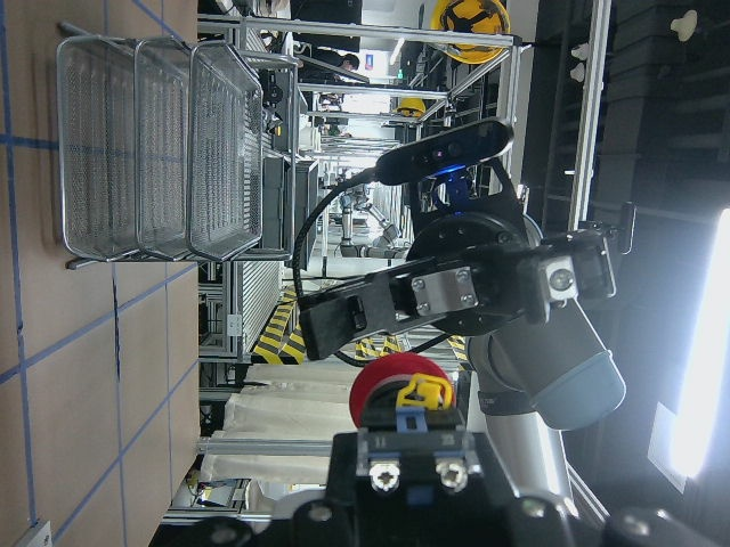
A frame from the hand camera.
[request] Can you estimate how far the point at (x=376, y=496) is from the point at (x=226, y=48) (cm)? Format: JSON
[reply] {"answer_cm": 65.2}
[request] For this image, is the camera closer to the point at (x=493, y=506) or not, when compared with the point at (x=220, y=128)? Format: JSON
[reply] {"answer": true}
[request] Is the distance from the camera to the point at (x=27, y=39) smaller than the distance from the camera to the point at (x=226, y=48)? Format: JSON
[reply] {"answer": true}
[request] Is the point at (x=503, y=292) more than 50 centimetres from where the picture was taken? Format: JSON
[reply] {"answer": false}
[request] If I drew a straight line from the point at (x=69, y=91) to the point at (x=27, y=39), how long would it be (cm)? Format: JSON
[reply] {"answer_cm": 7.4}
